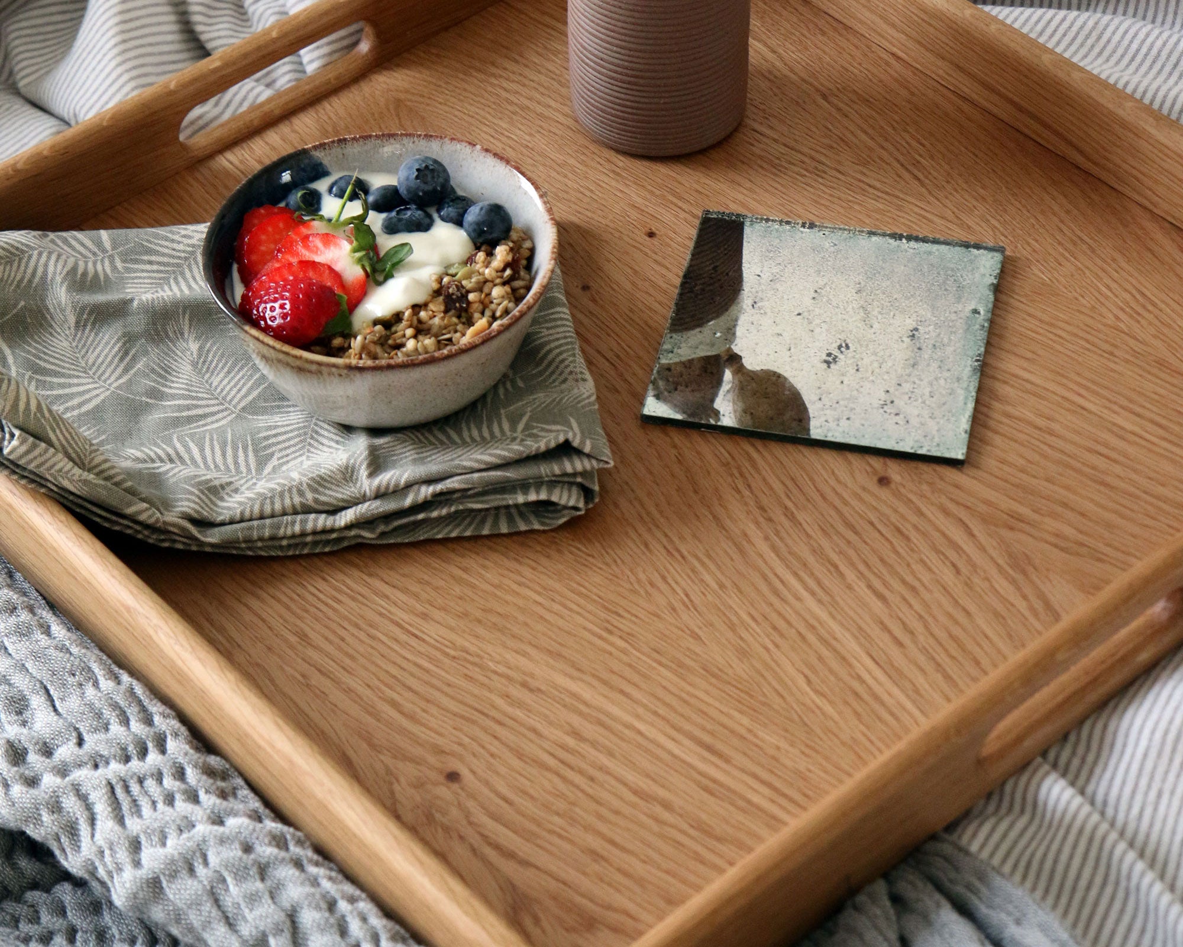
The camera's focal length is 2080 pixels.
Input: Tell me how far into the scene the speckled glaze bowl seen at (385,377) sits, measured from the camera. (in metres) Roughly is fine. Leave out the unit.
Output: 0.67
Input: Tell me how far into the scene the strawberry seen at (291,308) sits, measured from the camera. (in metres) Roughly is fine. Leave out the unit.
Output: 0.67
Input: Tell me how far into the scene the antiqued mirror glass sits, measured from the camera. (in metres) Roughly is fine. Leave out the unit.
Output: 0.73
